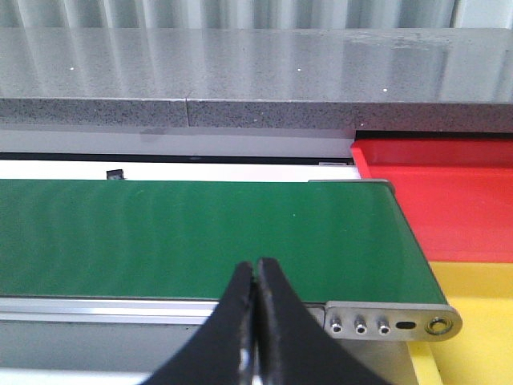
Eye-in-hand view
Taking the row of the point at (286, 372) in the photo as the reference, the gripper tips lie above it.
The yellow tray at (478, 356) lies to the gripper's right.
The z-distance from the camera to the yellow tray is 283 millimeters.
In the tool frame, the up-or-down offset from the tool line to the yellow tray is 144 millimeters down.
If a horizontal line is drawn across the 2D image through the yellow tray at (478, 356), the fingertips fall above it.
